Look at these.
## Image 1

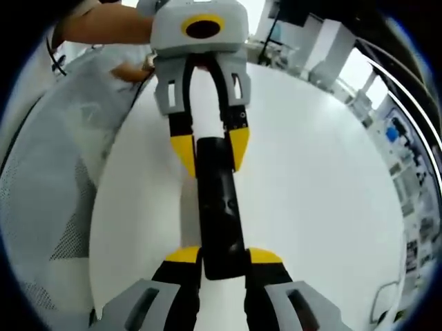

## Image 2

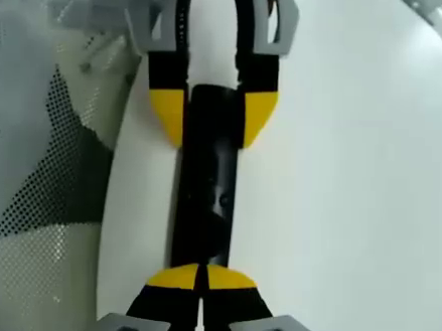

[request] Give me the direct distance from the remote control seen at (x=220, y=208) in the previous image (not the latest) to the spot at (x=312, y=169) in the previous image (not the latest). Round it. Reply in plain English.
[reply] Measured in 3D, the distance from the remote control seen at (x=220, y=208) in the previous image (not the latest) to the spot at (x=312, y=169) in the previous image (not the latest) is 9 inches.
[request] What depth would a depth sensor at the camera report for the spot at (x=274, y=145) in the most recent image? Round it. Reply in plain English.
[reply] The distance from the camera to the spot at (x=274, y=145) in the most recent image comes out to 6 inches.
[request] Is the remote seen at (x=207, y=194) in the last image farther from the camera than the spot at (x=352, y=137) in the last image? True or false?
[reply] False.
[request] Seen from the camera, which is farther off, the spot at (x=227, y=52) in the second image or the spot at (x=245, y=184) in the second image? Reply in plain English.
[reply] Between the spot at (x=227, y=52) in the second image and the spot at (x=245, y=184) in the second image, the more distant from the lens is the spot at (x=227, y=52) in the second image.
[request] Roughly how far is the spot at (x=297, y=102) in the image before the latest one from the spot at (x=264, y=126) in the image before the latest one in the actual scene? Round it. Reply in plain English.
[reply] Measured point to point, the spot at (x=297, y=102) in the image before the latest one and the spot at (x=264, y=126) in the image before the latest one are 10 inches apart.
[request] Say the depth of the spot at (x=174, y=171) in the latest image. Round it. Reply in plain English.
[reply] The spot at (x=174, y=171) in the latest image is at a depth of 6 inches.
